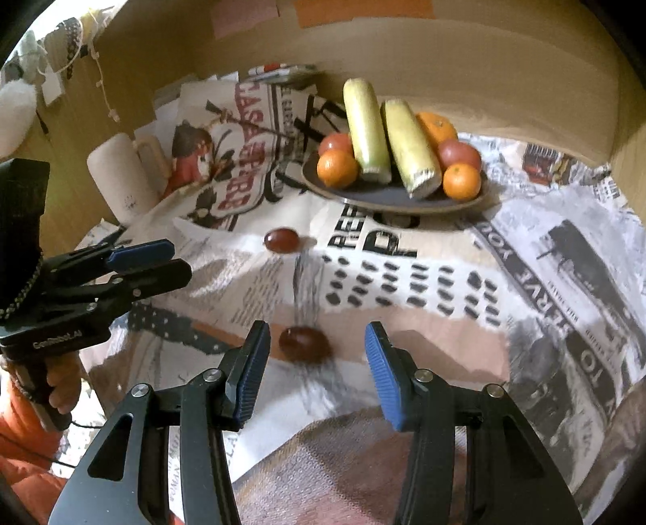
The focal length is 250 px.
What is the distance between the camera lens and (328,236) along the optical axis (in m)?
0.203

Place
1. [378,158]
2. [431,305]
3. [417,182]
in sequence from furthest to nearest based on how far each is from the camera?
[378,158], [417,182], [431,305]

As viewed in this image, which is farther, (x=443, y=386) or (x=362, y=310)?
(x=362, y=310)

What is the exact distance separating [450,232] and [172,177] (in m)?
0.405

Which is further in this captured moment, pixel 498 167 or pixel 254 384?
pixel 498 167

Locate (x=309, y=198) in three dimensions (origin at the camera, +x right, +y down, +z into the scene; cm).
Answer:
(-0.7, -6.9, 24.2)

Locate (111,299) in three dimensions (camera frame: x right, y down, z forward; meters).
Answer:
(-0.107, 0.016, 0.098)

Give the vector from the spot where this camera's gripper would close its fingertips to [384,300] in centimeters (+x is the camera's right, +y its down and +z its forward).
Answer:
(4.1, -1.7, 1.9)

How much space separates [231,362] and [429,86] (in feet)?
1.295

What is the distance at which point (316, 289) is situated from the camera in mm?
165

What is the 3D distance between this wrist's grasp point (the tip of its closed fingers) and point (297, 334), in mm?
11

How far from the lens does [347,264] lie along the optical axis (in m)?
0.178

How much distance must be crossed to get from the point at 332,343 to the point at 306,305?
0.033 meters

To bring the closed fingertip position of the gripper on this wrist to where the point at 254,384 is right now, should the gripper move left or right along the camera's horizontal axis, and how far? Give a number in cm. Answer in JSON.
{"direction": "left", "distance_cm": 2.4}

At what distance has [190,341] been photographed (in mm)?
144

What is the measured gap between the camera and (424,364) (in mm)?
116

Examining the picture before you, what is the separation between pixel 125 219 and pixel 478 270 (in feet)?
1.463

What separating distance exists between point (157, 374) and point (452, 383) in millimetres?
173

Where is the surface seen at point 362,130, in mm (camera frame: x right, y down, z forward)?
(44, -129, 206)

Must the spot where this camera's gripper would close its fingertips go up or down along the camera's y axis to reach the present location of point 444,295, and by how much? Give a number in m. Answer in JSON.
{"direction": "up", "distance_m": 0.019}

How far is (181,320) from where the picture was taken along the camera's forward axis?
0.513 ft

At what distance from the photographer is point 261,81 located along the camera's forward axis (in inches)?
10.16

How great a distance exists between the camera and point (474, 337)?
0.385ft

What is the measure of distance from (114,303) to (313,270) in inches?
5.24

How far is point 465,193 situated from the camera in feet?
0.551

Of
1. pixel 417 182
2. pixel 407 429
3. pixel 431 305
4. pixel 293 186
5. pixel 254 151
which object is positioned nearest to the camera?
pixel 407 429

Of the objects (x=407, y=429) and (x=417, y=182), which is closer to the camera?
(x=407, y=429)
